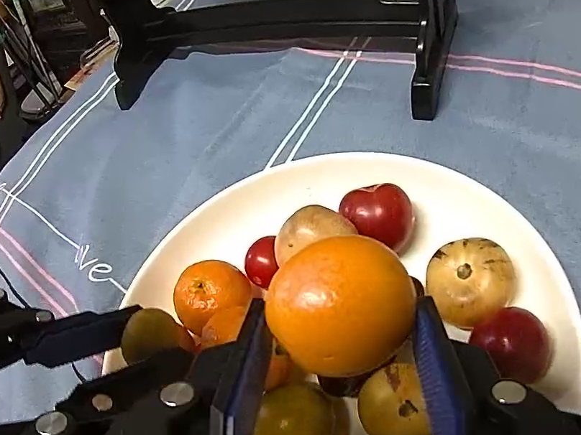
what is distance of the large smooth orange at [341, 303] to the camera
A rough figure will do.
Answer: 10 cm
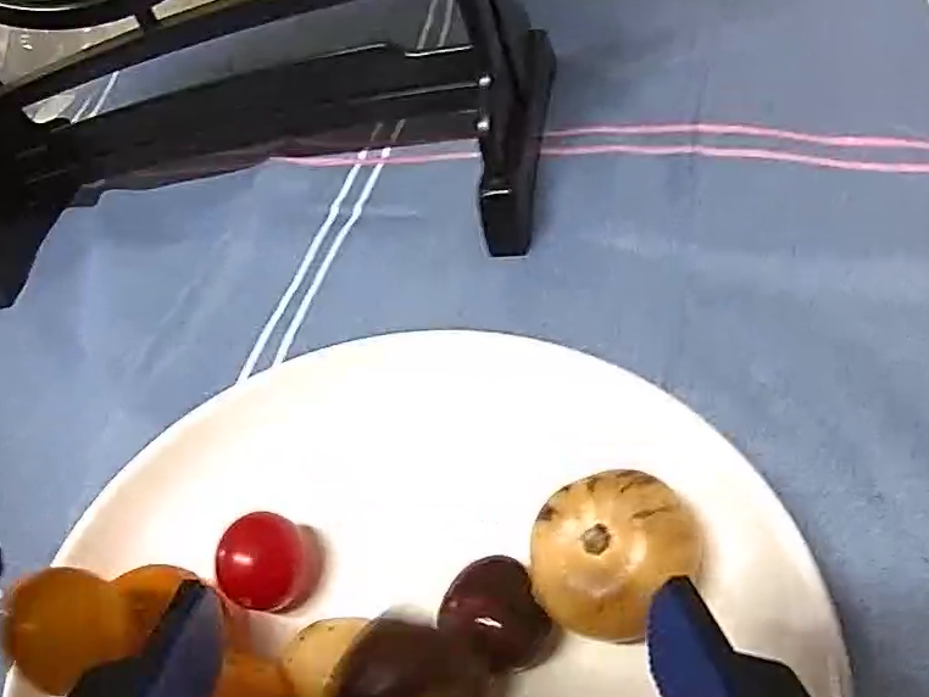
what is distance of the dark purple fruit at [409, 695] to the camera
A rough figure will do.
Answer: 17 cm
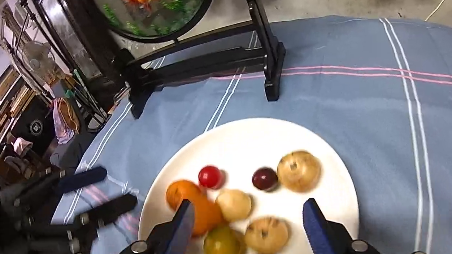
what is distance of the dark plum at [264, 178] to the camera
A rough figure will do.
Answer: 24 cm
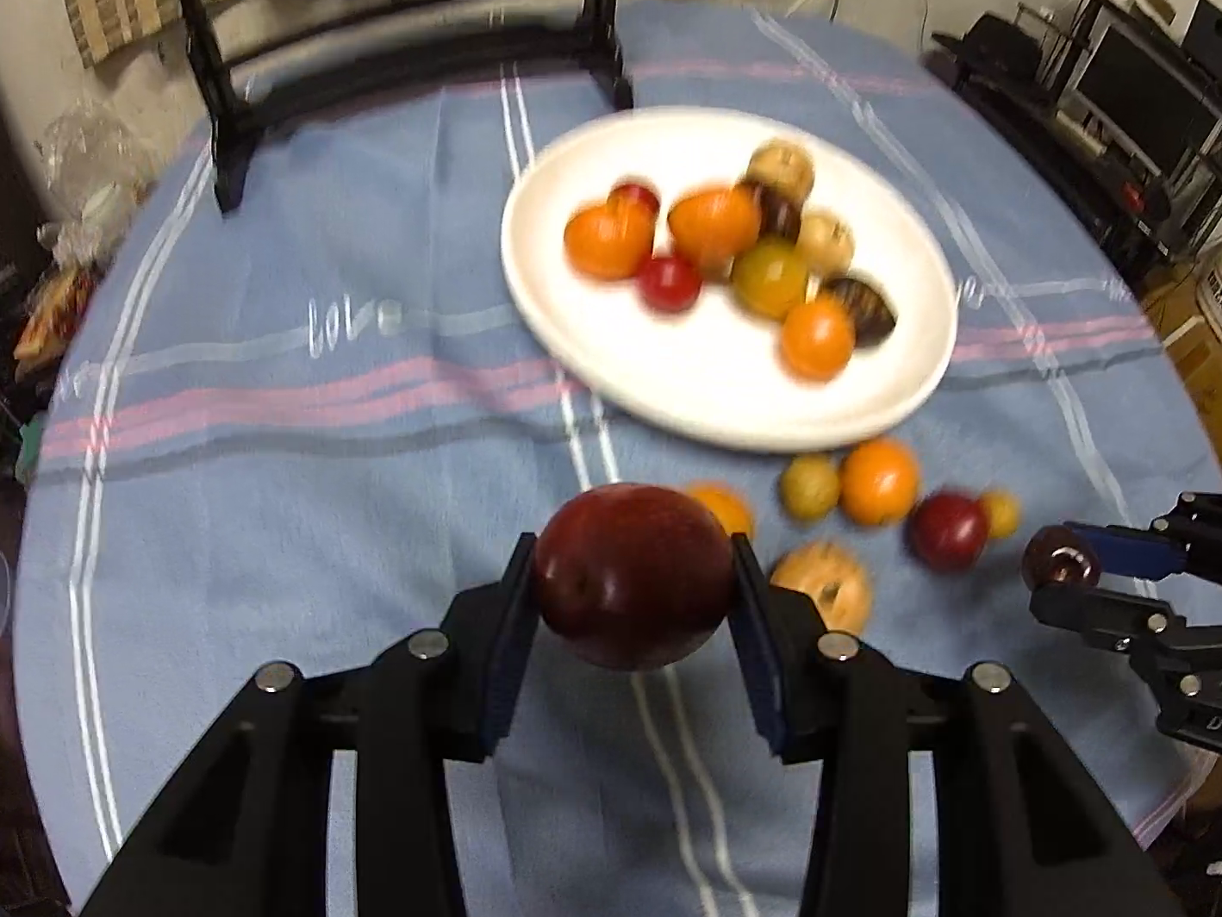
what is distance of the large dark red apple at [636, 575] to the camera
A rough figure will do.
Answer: 9 cm
